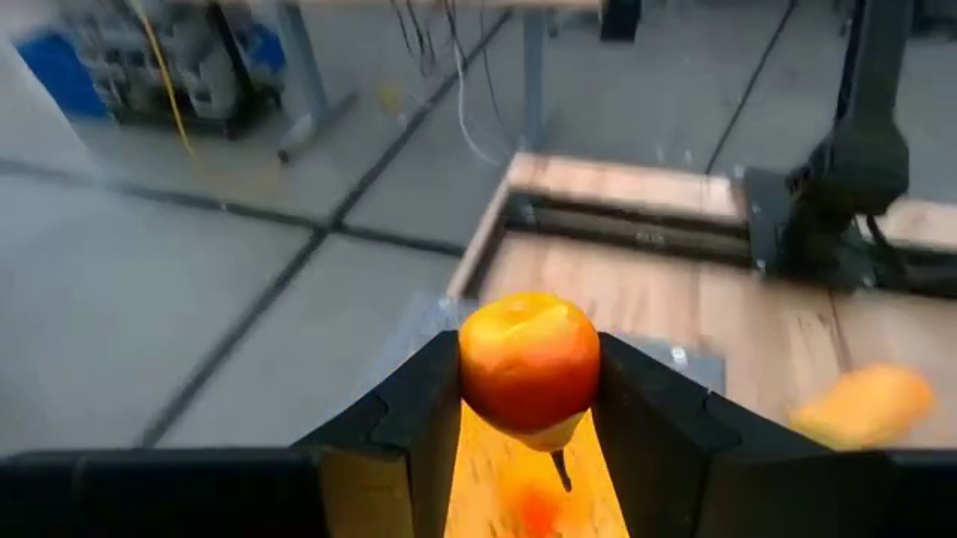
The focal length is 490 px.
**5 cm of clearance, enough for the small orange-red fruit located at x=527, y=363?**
yes

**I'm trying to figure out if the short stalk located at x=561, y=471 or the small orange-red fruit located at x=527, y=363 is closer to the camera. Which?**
the small orange-red fruit

